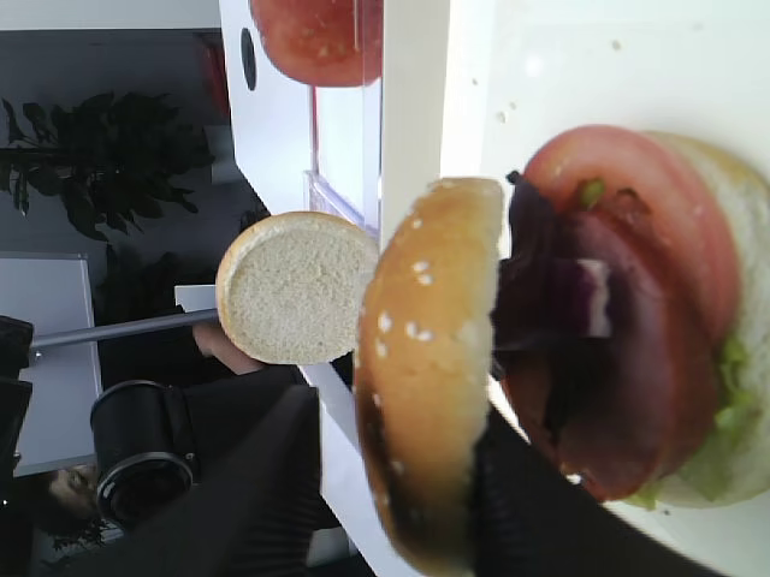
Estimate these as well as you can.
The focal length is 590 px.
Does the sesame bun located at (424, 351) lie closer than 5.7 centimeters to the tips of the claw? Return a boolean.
True
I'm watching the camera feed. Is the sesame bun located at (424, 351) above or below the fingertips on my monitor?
Above
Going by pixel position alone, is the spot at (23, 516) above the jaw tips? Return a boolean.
False
